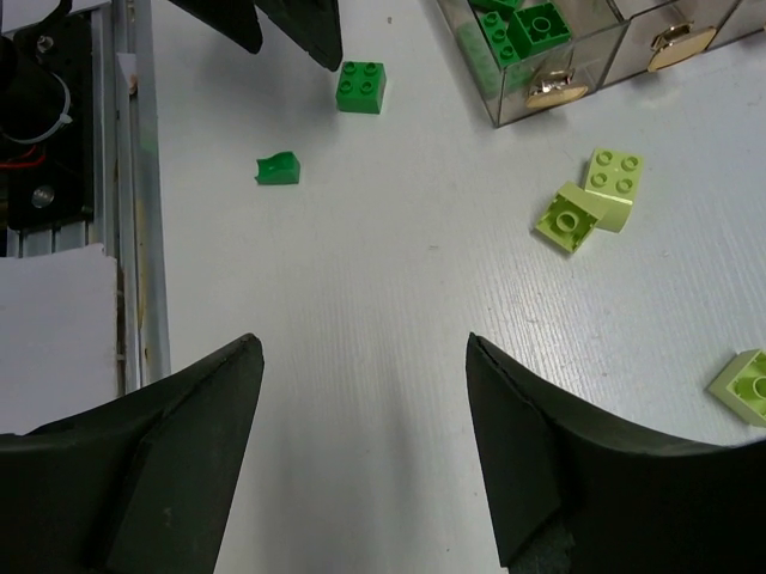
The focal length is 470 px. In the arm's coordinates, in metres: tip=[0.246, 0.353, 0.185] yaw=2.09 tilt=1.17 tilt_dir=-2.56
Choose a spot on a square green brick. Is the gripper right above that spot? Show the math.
Square green brick: at (539, 29)
Where the gripper would land: (405, 388)
Gap right in the image ≈ 0.101 m
Gap up in the image ≈ 0.257 m
Image right, in the arm's axes = (cos(yaw), sin(yaw)) = (cos(2.09), sin(2.09)) = (-0.496, 0.868)
Image up, in the arm's axes = (-sin(yaw), cos(yaw)) = (-0.868, -0.496)
Move = gap right × image right + gap up × image up = 0.101 × (-0.496, 0.868) + 0.257 × (-0.868, -0.496) = (-0.273, -0.040) m
Goal = tip + move = (0.246, 0.353) + (-0.273, -0.040) = (-0.027, 0.313) m
Distance to move = √((-0.273)² + (-0.040)²) = 0.276 m
Lined up (within 0.02 m)? 0.276 ≥ 0.02, so no
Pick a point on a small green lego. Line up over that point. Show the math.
Small green lego: at (363, 78)
Where the gripper would land: (405, 388)
Gap right in the image ≈ -0.030 m
Gap up in the image ≈ 0.226 m
Image right, in the arm's axes = (cos(yaw), sin(yaw)) = (cos(2.09), sin(2.09)) = (-0.496, 0.868)
Image up, in the arm's axes = (-sin(yaw), cos(yaw)) = (-0.868, -0.496)
Move = gap right × image right + gap up × image up = -0.030 × (-0.496, 0.868) + 0.226 × (-0.868, -0.496) = (-0.181, -0.138) m
Goal = tip + move = (0.246, 0.353) + (-0.181, -0.138) = (0.065, 0.215) m
Distance to move = √((-0.181)² + (-0.138)²) = 0.228 m
Lined up before moving (within 0.02 m)? 0.228 ≥ 0.02, so no
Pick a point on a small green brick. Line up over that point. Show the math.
Small green brick: at (570, 218)
Where the gripper would land: (405, 388)
Gap right in the image ≈ 0.109 m
Gap up in the image ≈ 0.106 m
Image right, in the arm's axes = (cos(yaw), sin(yaw)) = (cos(2.09), sin(2.09)) = (-0.496, 0.868)
Image up, in the arm's axes = (-sin(yaw), cos(yaw)) = (-0.868, -0.496)
Move = gap right × image right + gap up × image up = 0.109 × (-0.496, 0.868) + 0.106 × (-0.868, -0.496) = (-0.146, 0.042) m
Goal = tip + move = (0.246, 0.353) + (-0.146, 0.042) = (0.100, 0.395) m
Distance to move = √((-0.146)² + 0.042²) = 0.152 m
Lined up before moving (within 0.02 m)? 0.152 ≥ 0.02, so no
